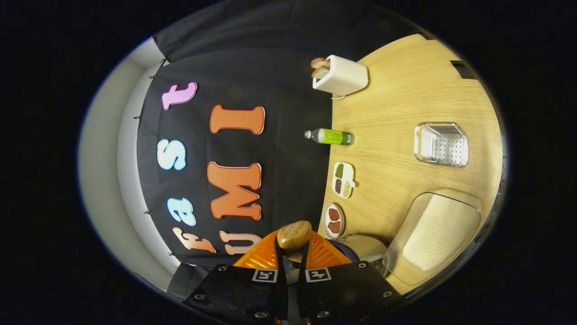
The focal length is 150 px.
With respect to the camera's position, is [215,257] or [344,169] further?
[215,257]

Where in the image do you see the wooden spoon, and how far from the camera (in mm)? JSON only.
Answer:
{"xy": [294, 234], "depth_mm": 106}

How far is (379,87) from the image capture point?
34.2 centimetres

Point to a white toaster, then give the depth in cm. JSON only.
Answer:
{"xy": [340, 77], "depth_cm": 36.6}

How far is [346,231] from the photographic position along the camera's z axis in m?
0.572

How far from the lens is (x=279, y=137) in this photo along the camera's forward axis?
0.746 m

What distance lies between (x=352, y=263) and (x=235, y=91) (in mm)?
851

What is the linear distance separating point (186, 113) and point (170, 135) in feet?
0.580

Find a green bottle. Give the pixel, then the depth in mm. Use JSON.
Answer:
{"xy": [329, 136], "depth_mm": 518}

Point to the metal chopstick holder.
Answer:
(441, 144)

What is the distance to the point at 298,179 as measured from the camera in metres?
0.815

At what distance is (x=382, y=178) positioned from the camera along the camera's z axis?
389mm

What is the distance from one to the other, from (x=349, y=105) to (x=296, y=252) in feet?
2.130

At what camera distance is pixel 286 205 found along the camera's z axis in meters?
0.834

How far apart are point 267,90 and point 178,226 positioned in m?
1.182

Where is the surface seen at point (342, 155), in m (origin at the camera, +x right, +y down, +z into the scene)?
(0.251, -0.055, 0.657)

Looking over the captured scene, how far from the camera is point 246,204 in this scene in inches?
31.01

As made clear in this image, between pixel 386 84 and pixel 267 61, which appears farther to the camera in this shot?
pixel 267 61

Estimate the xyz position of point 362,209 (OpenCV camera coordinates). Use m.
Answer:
(0.280, 0.189, 0.483)

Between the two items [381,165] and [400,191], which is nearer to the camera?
[400,191]

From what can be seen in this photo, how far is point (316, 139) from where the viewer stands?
0.541 metres
